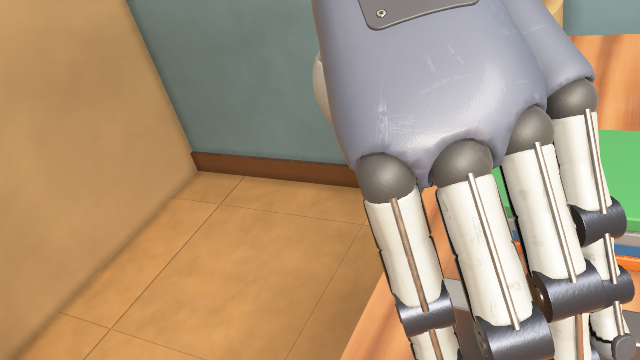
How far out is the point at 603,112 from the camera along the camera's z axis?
0.60 m

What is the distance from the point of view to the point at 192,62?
1942 millimetres

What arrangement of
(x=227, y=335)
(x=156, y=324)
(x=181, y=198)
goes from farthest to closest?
(x=181, y=198)
(x=156, y=324)
(x=227, y=335)

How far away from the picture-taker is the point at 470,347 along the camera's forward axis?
1.059ft

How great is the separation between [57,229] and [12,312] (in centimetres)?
27.8

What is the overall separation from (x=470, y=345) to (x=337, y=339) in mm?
1152

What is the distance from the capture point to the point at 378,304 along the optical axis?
1.491ft

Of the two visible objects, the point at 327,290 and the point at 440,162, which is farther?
the point at 327,290

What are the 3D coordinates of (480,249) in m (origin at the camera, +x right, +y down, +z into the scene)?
(0.043, 0.018, 0.144)

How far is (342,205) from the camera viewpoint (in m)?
1.88

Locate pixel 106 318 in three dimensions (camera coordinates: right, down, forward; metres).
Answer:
(-0.671, 0.436, 1.699)

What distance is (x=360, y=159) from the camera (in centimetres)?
15.8

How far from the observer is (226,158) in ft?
7.10

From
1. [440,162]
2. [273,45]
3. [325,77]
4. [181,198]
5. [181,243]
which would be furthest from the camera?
[181,198]

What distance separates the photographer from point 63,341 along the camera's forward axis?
1662 mm

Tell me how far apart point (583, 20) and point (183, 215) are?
1475 mm

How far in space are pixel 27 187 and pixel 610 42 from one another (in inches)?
62.64

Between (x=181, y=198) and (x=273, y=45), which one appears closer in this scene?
(x=273, y=45)

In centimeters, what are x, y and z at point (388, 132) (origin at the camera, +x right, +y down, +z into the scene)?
(1.9, -1.3, 14.7)

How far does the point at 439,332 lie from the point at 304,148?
180.4 cm

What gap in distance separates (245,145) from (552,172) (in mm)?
1981

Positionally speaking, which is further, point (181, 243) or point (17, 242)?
point (181, 243)

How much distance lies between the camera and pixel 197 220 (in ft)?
6.59
